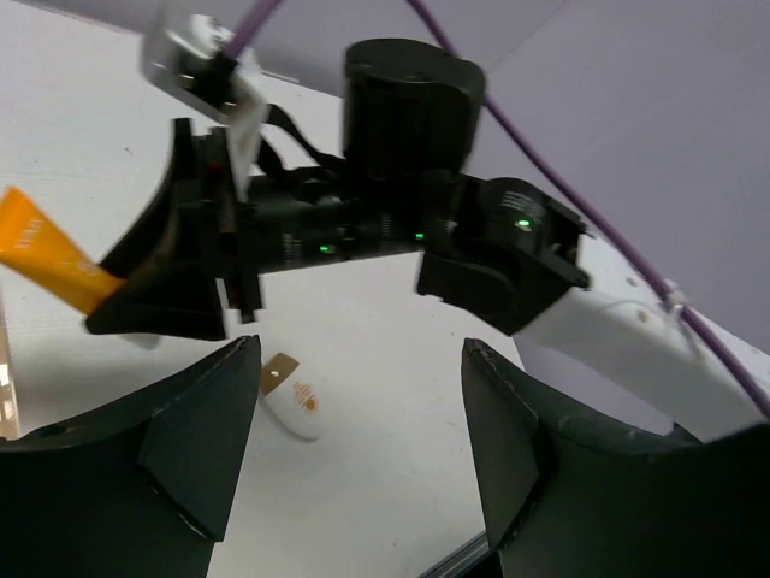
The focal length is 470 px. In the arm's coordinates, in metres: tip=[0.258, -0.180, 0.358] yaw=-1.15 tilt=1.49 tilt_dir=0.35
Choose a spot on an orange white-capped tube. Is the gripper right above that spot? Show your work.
Orange white-capped tube: at (36, 249)
Where the gripper would land: (93, 493)
Offset right in the picture: about -0.095 m
Offset up in the picture: about 0.080 m
Picture right, in the arm's axes = (cos(yaw), sin(yaw)) = (cos(-1.15), sin(-1.15)) = (0.408, -0.913)
Picture up, in the arm's axes = (-sin(yaw), cos(yaw)) = (0.913, 0.408)
Move = offset right * picture right + offset up * picture up = -0.095 * (0.408, -0.913) + 0.080 * (0.913, 0.408) = (0.034, 0.119) m
New position = tip + move = (0.258, -0.180) + (0.034, 0.119) = (0.292, -0.061) m
Distance to move = sqrt(0.034^2 + 0.119^2) = 0.124 m
Lined up (within 0.02 m)? 0.124 >= 0.02, so no
